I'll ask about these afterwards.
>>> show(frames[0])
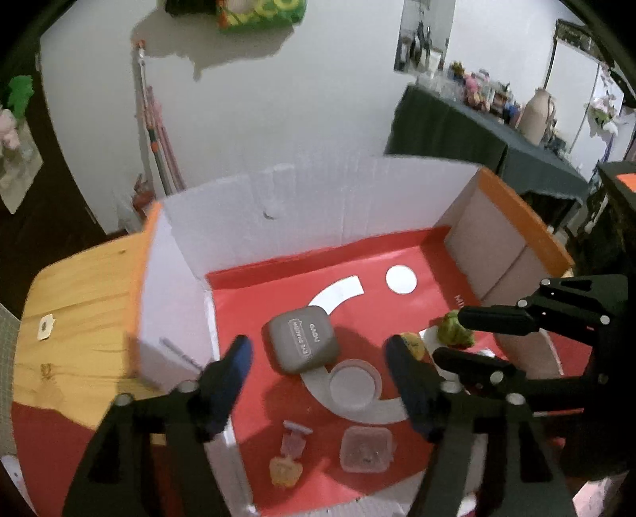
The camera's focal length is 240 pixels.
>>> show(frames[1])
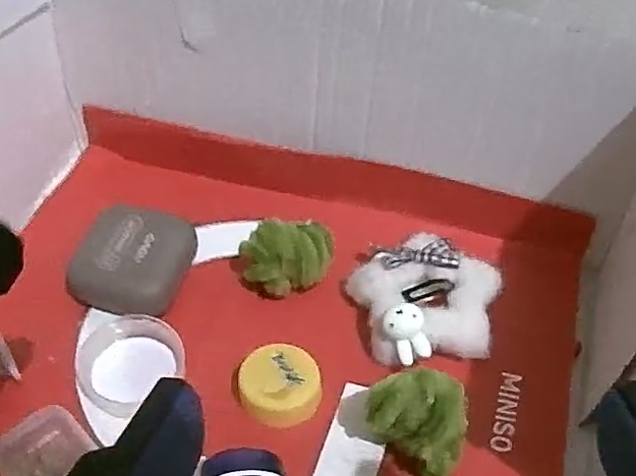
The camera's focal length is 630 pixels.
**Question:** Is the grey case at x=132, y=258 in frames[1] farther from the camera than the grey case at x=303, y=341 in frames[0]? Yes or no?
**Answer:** Yes

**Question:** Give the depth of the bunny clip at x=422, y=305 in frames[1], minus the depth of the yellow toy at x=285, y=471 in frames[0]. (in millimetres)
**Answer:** 132 millimetres

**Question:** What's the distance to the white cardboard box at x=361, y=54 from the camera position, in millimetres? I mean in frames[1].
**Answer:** 249 millimetres

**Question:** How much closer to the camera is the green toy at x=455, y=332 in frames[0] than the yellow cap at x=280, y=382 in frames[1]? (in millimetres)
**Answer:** 37 millimetres

